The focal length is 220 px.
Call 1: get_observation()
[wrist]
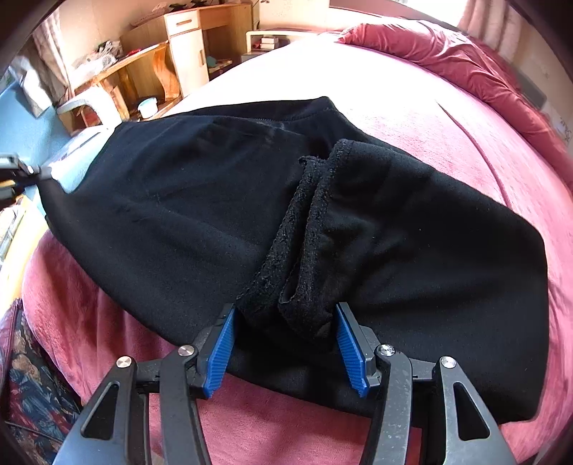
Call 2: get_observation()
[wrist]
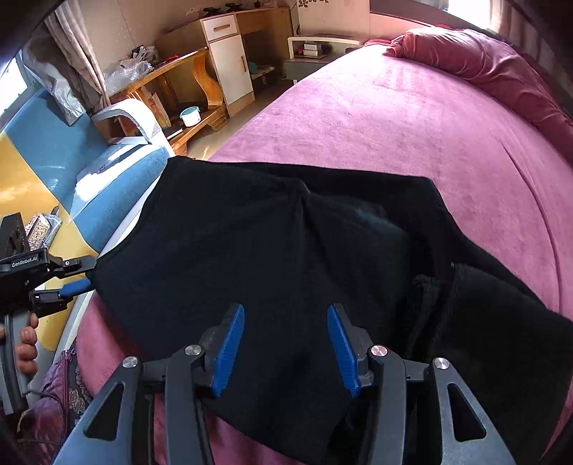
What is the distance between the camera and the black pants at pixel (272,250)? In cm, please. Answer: 17.3 centimetres.
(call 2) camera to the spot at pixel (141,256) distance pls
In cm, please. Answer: 19.1 centimetres.
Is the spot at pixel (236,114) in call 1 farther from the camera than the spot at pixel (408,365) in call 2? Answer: Yes.
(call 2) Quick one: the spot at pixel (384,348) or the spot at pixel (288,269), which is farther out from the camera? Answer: The spot at pixel (288,269).
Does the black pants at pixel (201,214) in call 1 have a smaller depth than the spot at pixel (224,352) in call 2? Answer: No.
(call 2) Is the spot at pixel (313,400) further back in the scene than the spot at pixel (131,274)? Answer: No.
